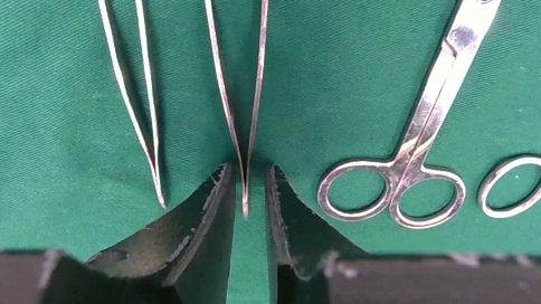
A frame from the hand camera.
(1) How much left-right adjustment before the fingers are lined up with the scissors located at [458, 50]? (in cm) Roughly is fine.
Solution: 6 cm to the right to line up with the scissors located at [458, 50].
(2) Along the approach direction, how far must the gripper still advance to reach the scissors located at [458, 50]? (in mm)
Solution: Around 15 mm forward.
